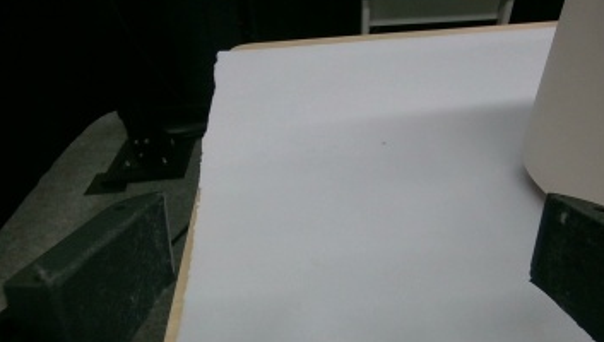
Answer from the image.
### Need the closer of the spot at (x=420, y=241) and the spot at (x=79, y=113) to the camera. Reply in plain English.
Of the spot at (x=420, y=241) and the spot at (x=79, y=113), nearest the camera position is the spot at (x=420, y=241).

### Need the closer of the spot at (x=556, y=154) and the spot at (x=89, y=175) to the camera. Reply in plain English.
Of the spot at (x=556, y=154) and the spot at (x=89, y=175), nearest the camera position is the spot at (x=556, y=154).

### Give me the depth of the spot at (x=201, y=243). (Unit: inches) Reply in plain English.
The scene depth at the spot at (x=201, y=243) is 7.4 in.

### Find the distance between the spot at (x=384, y=272) and the camera. (Unit: inches) Reply in plain English.
From the viewpoint of this photo, the spot at (x=384, y=272) is 6.5 in away.

### Tell me if the spot at (x=332, y=240) is nearer to the camera than 3 in.
No

### Can you measure the spot at (x=420, y=241) to the spot at (x=79, y=113) (inches)? Reply in plain English.
The direct distance between the spot at (x=420, y=241) and the spot at (x=79, y=113) works out to 68.9 in.

